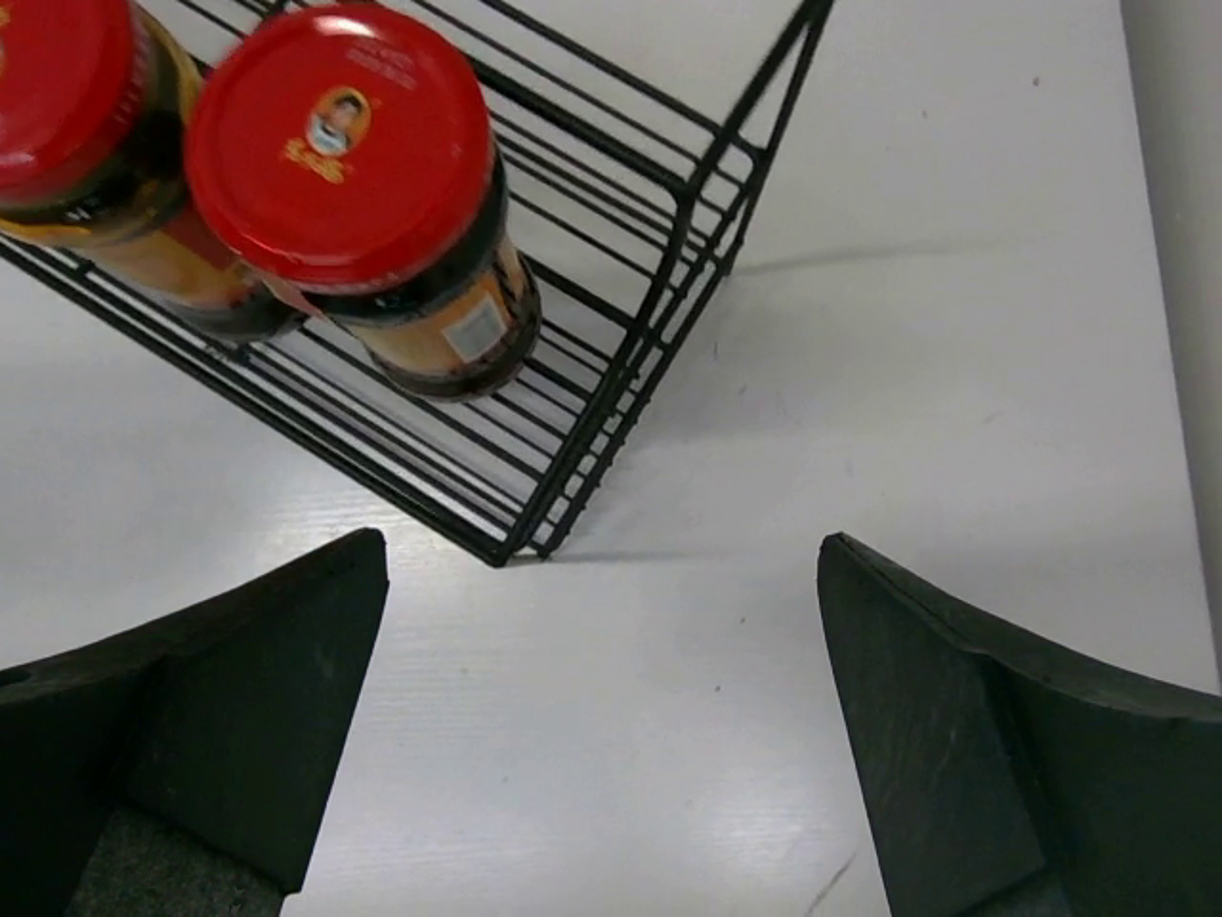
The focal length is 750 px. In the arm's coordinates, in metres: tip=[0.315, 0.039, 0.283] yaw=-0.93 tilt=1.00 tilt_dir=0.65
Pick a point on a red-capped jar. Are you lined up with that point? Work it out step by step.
Red-capped jar: pixel (346, 167)
Where the gripper would land if lowered vertically: (633, 550)
Gap right in the picture ≈ -0.054 m
Gap up in the picture ≈ 0.081 m
Picture right, in the arm's axes = (cos(yaw), sin(yaw)) = (cos(-0.93), sin(-0.93)) = (0.598, -0.802)
Picture up, in the arm's axes = (-sin(yaw), cos(yaw)) = (0.802, 0.598)
Move = gap right × picture right + gap up × picture up = -0.054 × (0.598, -0.802) + 0.081 × (0.802, 0.598) = (0.033, 0.092) m
New position = tip + move = (0.315, 0.039) + (0.033, 0.092) = (0.348, 0.131) m
Distance to move = √(0.033² + 0.092²) = 0.098 m
Lined up (within 0.02 m)? 0.098 ≥ 0.02, so no
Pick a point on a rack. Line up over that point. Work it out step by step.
Rack: pixel (510, 449)
Where the gripper would land if lowered vertically: (633, 550)
Gap right in the picture ≈ -0.070 m
Gap up in the picture ≈ 0.057 m
Picture right, in the arm's axes = (cos(yaw), sin(yaw)) = (cos(-0.93), sin(-0.93)) = (0.598, -0.802)
Picture up, in the arm's axes = (-sin(yaw), cos(yaw)) = (0.802, 0.598)
Move = gap right × picture right + gap up × picture up = -0.070 × (0.598, -0.802) + 0.057 × (0.802, 0.598) = (0.004, 0.090) m
New position = tip + move = (0.315, 0.039) + (0.004, 0.090) = (0.319, 0.129) m
Distance to move = √(0.004² + 0.090²) = 0.090 m
Lined up to begin with (within 0.02 m)? 0.090 ≥ 0.02, so no
